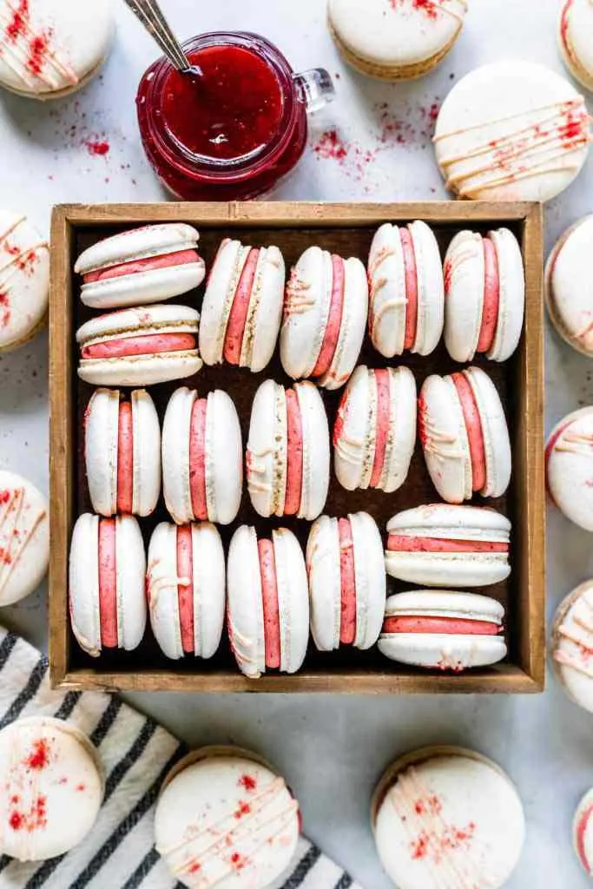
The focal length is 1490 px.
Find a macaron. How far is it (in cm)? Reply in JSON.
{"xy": [266, 601], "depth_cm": 57.7}
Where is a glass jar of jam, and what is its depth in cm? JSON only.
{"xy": [227, 117], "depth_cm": 59.6}
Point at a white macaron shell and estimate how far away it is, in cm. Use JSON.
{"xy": [247, 602], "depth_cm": 57.4}
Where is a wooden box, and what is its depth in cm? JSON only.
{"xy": [242, 391], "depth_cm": 60.8}
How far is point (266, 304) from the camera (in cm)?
57.2
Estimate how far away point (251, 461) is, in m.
0.582
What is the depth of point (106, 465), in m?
0.577
